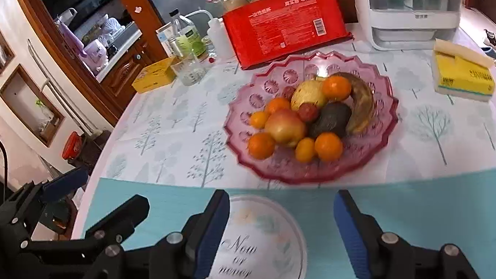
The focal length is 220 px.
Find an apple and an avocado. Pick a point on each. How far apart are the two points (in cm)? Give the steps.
Apple: pixel (285, 128), depth ~ 33.4 cm
Avocado: pixel (330, 120), depth ~ 33.3 cm
Difference in the image plane ~ 6.9 cm
Depth difference = 33.4 - 33.3 = 0.1 cm
Straight-line distance = sqrt(difference in the image plane**2 + depth difference**2) = sqrt(6.9**2 + 0.1**2) = 6.9 cm
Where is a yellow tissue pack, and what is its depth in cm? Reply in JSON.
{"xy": [462, 74], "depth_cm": 31.0}
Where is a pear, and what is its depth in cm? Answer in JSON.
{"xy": [309, 95], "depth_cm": 35.7}
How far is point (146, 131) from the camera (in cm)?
54.6
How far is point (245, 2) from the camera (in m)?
0.466
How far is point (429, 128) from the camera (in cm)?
32.8
